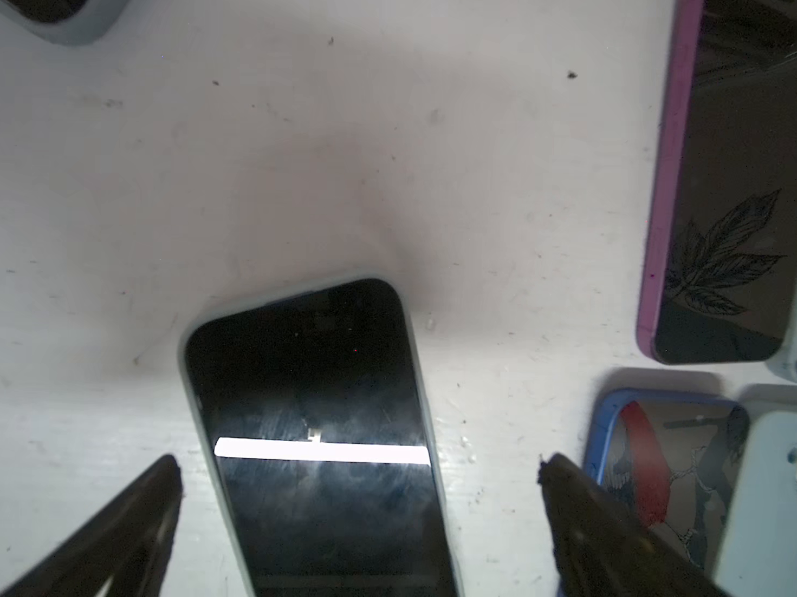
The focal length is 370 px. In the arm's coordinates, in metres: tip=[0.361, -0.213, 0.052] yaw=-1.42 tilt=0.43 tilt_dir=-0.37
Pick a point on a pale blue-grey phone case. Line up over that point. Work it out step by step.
Pale blue-grey phone case: pixel (782, 522)
Going straight down, the gripper lands at: (339, 413)
Gap right in the picture ≈ 0.221 m
Gap up in the picture ≈ -0.077 m
Picture right, in the arm's axes = (cos(yaw), sin(yaw)) = (cos(-1.42), sin(-1.42)) = (0.150, -0.989)
Picture up, in the arm's axes = (-sin(yaw), cos(yaw)) = (0.989, 0.150)
Move = gap right · picture right + gap up · picture up = 0.221 · (0.150, -0.989) + (-0.077) · (0.989, 0.150) = (-0.043, -0.230) m
Target = tip + move = (0.361, -0.213) + (-0.043, -0.230) = (0.318, -0.443) m
Length of the move = √((-0.043)² + (-0.230)²) = 0.234 m
Lined up to begin with (within 0.02 m)? 0.234 ≥ 0.02, so no
